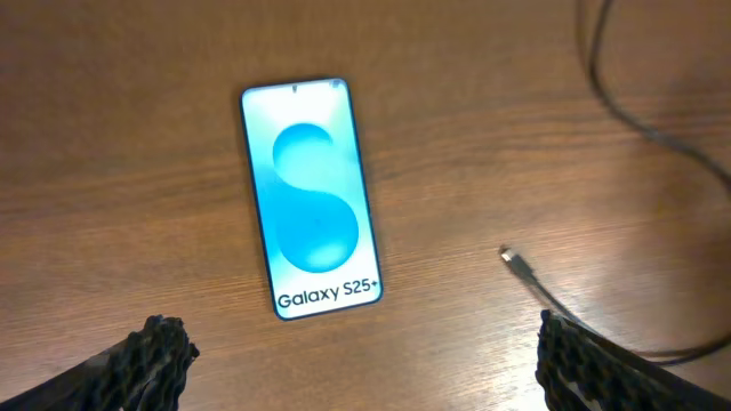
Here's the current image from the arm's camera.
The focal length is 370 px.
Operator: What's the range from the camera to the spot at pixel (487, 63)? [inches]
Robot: The spot at pixel (487, 63) is at a depth of 11.3 inches.
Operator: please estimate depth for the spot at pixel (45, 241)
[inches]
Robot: In this image, the depth of the spot at pixel (45, 241) is roughly 9.0 inches.
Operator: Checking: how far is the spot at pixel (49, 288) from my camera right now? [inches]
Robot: The z-distance from the camera to the spot at pixel (49, 288) is 9.0 inches.
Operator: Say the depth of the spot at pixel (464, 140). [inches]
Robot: As far as I can tell, the spot at pixel (464, 140) is 11.1 inches from the camera.
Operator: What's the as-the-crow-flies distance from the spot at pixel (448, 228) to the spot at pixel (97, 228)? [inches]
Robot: The spot at pixel (448, 228) and the spot at pixel (97, 228) are 9.3 inches apart.
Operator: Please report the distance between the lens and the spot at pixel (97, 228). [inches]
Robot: From the viewpoint of this photo, the spot at pixel (97, 228) is 9.3 inches away.
